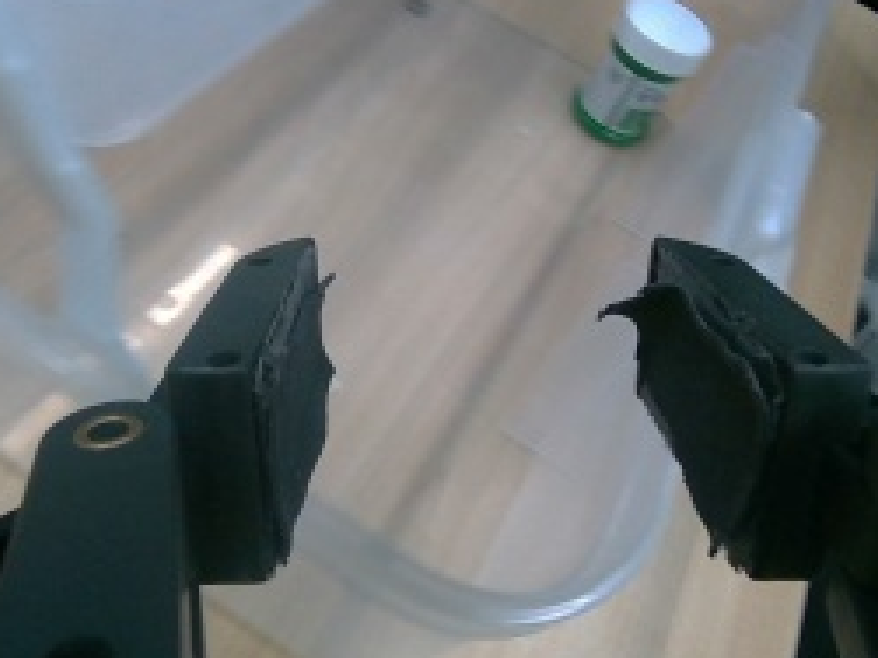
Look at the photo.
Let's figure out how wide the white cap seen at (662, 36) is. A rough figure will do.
4 centimetres
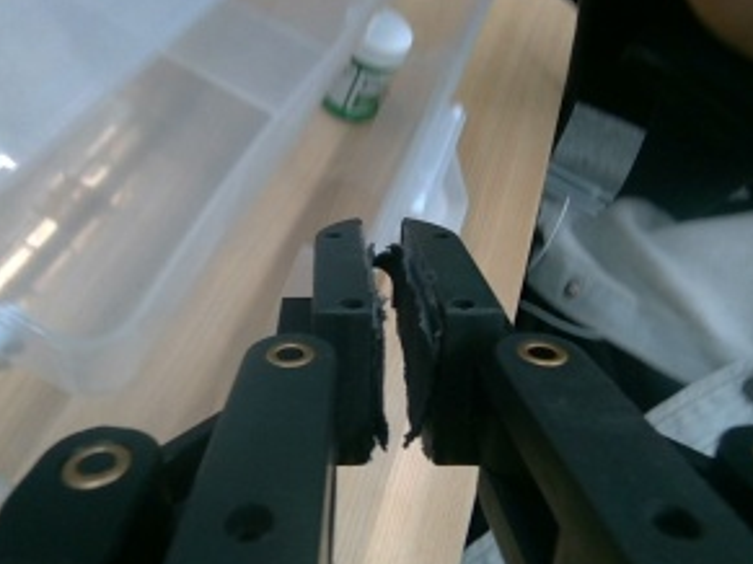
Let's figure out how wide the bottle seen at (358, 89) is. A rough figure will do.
2 centimetres
